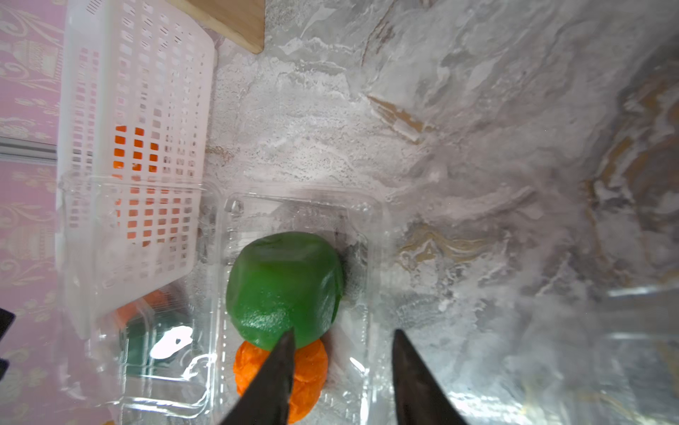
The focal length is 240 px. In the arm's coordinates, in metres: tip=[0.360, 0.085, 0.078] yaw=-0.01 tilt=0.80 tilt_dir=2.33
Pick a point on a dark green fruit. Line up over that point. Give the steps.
Dark green fruit: pixel (284, 289)
Going straight down, the gripper lands at: (403, 302)
Gap right in the picture ~ -0.044 m
Gap up in the picture ~ 0.013 m
Picture right, in the arm's axes = (cos(yaw), sin(yaw)) = (cos(-0.01), sin(-0.01)) = (1.000, -0.010)
Picture up, in the arm's axes = (-sin(yaw), cos(yaw)) = (0.010, 1.000)
Move = gap right * picture right + gap up * picture up = -0.044 * (1.000, -0.010) + 0.013 * (0.010, 1.000) = (-0.044, 0.013) m
New position = tip + move = (0.360, 0.085) + (-0.044, 0.013) = (0.316, 0.098) m
Length of the move = sqrt((-0.044)**2 + 0.013**2) = 0.046 m
Lined up to begin with (within 0.02 m)? 0.046 >= 0.02, so no
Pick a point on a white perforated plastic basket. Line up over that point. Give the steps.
White perforated plastic basket: pixel (138, 50)
Going straight down, the gripper lands at: (403, 302)
Gap right in the picture ~ -0.207 m
Gap up in the picture ~ 0.188 m
Picture right, in the arm's axes = (cos(yaw), sin(yaw)) = (cos(-0.01), sin(-0.01)) = (1.000, -0.010)
Picture up, in the arm's axes = (-sin(yaw), cos(yaw)) = (0.010, 1.000)
Move = gap right * picture right + gap up * picture up = -0.207 * (1.000, -0.010) + 0.188 * (0.010, 1.000) = (-0.205, 0.190) m
New position = tip + move = (0.360, 0.085) + (-0.205, 0.190) = (0.155, 0.275) m
Length of the move = sqrt((-0.205)**2 + 0.190**2) = 0.280 m
Lined up to begin with (within 0.02 m)? 0.280 >= 0.02, so no
